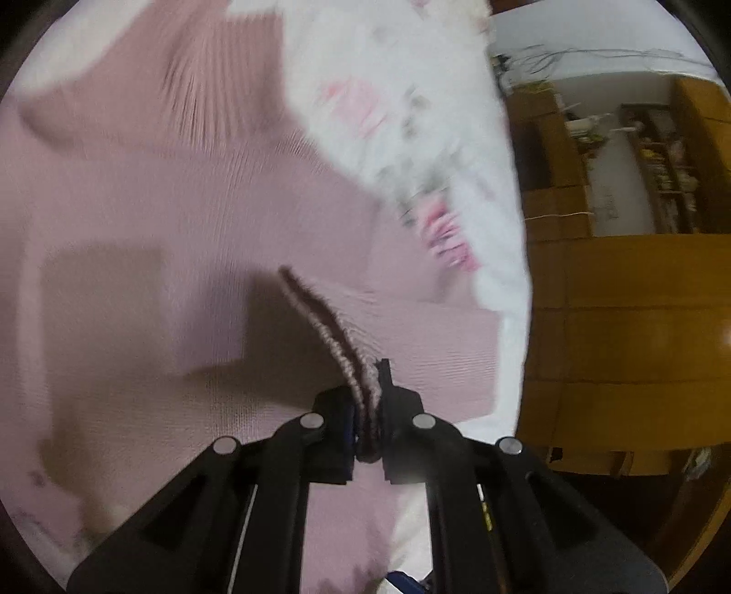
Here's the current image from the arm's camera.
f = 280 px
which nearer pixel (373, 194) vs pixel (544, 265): Pixel (373, 194)
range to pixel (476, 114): 16.4 inches
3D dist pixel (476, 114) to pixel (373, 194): 15.6 inches
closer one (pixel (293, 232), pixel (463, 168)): Pixel (293, 232)
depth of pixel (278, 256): 6.1 inches
